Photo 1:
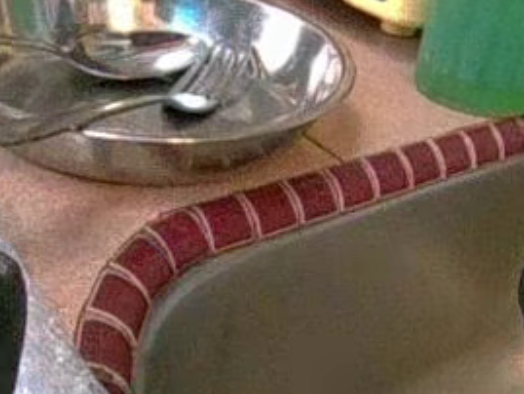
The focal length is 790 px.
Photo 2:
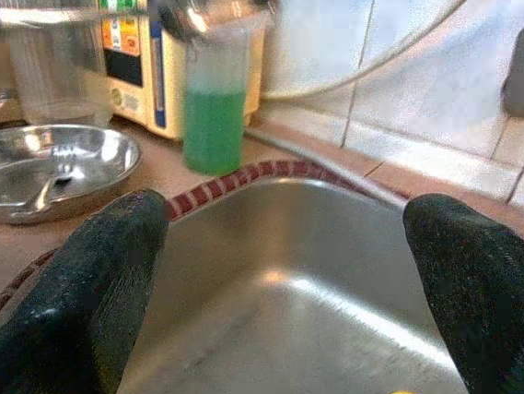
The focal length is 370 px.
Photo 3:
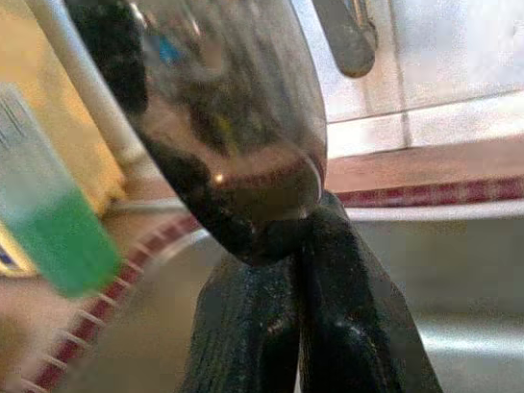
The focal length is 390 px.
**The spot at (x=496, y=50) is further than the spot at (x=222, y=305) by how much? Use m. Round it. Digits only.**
0.23

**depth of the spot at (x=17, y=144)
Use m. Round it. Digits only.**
0.26

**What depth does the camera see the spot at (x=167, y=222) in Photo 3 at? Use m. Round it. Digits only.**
0.37

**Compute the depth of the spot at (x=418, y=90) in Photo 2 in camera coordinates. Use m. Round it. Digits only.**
0.39

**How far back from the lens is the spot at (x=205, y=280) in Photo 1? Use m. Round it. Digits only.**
0.26

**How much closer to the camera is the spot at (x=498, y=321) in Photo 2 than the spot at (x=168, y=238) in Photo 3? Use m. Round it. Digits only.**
0.29

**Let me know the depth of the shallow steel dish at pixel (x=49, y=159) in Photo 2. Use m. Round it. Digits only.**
0.33

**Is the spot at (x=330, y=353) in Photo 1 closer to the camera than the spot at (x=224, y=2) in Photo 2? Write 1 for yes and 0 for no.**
0

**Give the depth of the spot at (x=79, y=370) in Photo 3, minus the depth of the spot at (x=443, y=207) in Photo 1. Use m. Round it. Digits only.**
-0.05

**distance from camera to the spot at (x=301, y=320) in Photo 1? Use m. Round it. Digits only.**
0.30

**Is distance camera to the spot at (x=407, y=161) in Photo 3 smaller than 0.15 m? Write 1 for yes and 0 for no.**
0

